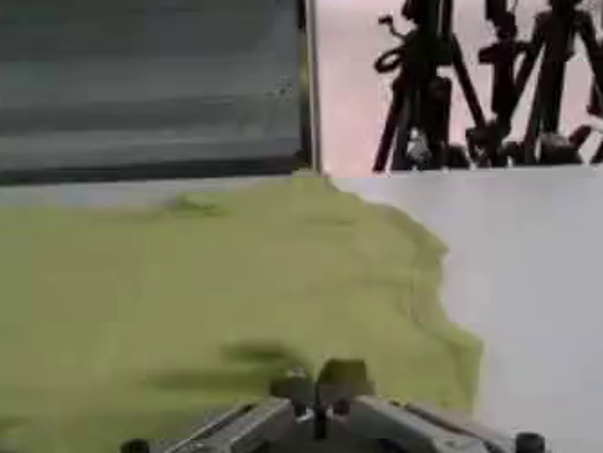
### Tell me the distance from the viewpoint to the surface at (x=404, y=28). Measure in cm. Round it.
Somewhere near 135 centimeters.

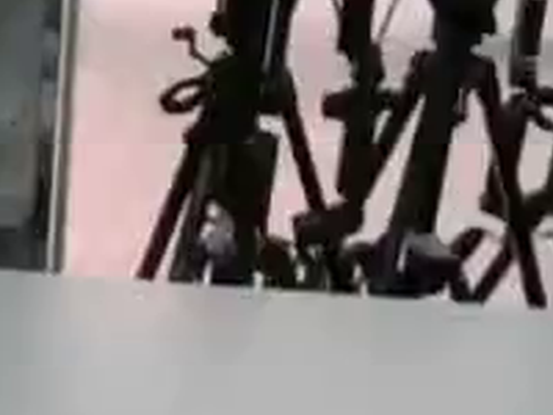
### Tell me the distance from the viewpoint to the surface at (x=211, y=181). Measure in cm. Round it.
Somewhere near 111 centimeters.

